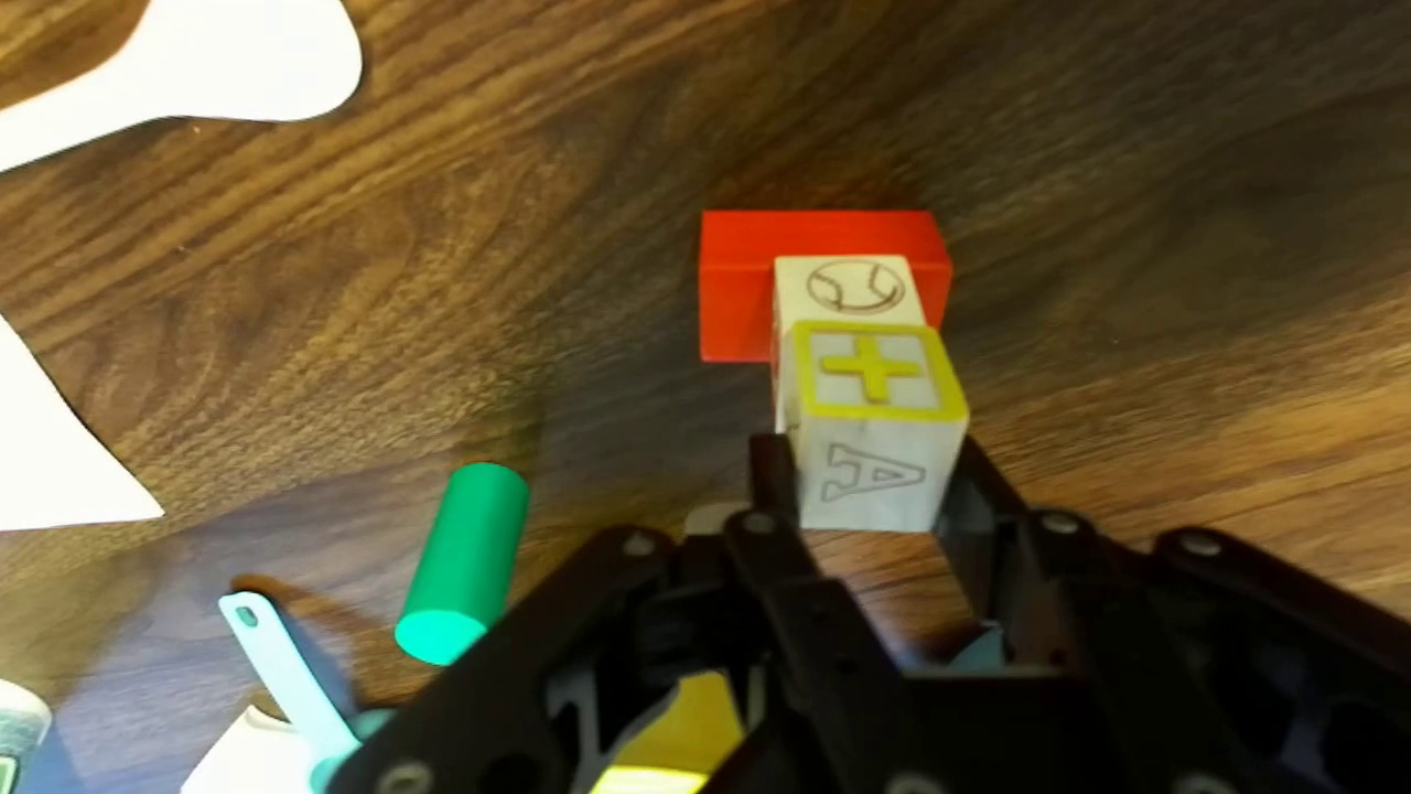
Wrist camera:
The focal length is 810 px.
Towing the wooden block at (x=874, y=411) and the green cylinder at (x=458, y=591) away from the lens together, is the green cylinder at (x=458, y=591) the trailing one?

No

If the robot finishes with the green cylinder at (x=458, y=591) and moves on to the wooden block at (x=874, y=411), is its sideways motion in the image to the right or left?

Right

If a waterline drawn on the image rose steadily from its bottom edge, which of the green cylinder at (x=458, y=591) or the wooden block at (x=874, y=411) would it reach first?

The green cylinder

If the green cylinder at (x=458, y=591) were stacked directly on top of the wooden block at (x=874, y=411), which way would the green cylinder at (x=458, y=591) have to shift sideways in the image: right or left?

Right

